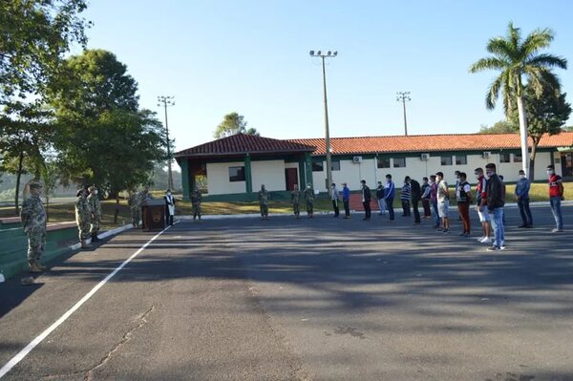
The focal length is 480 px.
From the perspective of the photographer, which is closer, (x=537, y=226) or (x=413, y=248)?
(x=413, y=248)

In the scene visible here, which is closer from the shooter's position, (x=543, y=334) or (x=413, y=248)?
(x=543, y=334)

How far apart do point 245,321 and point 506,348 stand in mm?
2779

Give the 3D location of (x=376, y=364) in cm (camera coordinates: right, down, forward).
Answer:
(79, 152, 415)

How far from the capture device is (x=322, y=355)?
4.40 m

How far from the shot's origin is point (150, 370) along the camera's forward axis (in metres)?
4.19

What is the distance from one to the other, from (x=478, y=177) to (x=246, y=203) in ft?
73.7

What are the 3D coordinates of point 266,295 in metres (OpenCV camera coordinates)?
(-0.28, 1.51, 6.85)

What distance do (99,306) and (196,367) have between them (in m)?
2.91

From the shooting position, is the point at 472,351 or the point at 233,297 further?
the point at 233,297

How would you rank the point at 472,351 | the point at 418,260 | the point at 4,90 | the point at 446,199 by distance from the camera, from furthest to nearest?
the point at 4,90 → the point at 446,199 → the point at 418,260 → the point at 472,351

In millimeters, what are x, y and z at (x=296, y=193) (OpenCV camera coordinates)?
(486, 139, 23047)

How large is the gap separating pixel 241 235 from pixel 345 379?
1202cm

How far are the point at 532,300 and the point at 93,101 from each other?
37289mm

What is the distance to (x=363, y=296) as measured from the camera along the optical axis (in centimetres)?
656

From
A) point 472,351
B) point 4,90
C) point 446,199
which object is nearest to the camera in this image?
point 472,351

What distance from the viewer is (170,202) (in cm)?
2189

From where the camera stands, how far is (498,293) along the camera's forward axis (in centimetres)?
643

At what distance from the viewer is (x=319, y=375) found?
3.95m

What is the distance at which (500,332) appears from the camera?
4.88 m

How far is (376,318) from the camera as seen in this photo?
5.51m

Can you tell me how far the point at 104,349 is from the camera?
15.7ft

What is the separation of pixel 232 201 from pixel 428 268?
2688 centimetres
